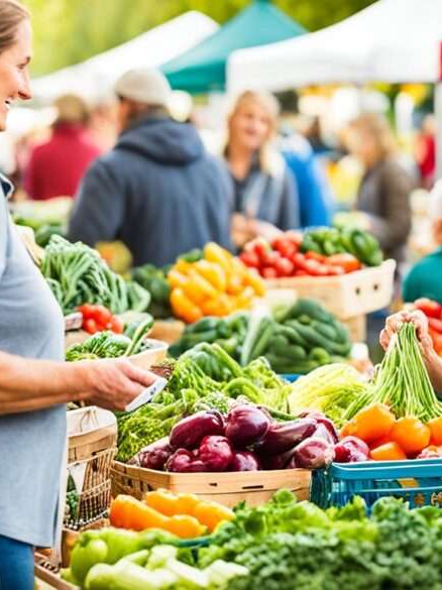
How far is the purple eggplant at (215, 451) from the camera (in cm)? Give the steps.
Edges: (196, 453), (234, 453)
True size ≈ 9.8 cm
Apparent size = 234 − 196 = 38 px
Focal length ≈ 1270 px
Depth = focal length × true size / apparent size = 1270 × 9.8 / 38 = 327.5 cm
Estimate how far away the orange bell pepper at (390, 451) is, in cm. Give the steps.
Edges: (369, 455), (405, 454)
True size ≈ 9.5 cm
Apparent size = √((405 − 369)² + (455 − 454)²) = 36 px
Depth = focal length × true size / apparent size = 1270 × 9.5 / 36 = 335.1 cm
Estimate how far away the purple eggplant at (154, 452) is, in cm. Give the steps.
Edges: (130, 463), (170, 444)
True size ≈ 12.0 cm
Apparent size = √((170 − 130)² + (463 − 444)²) = 44 px
Depth = focal length × true size / apparent size = 1270 × 12.0 / 44 = 346.4 cm
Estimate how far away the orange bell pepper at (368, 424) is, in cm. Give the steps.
Edges: (349, 420), (389, 435)
True size ≈ 12.1 cm
Apparent size = √((389 − 349)² + (435 − 420)²) = 43 px
Depth = focal length × true size / apparent size = 1270 × 12.1 / 43 = 357.4 cm
